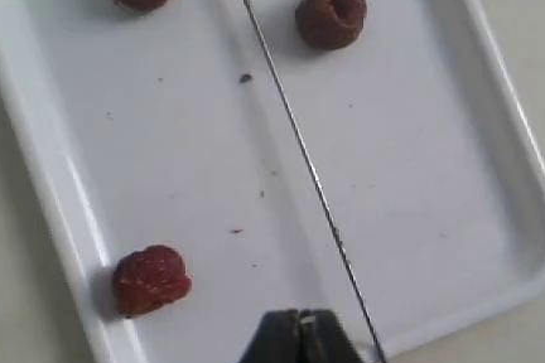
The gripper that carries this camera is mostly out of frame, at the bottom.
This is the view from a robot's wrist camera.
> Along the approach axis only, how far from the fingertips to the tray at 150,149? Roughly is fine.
14 cm
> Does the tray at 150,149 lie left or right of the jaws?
Left
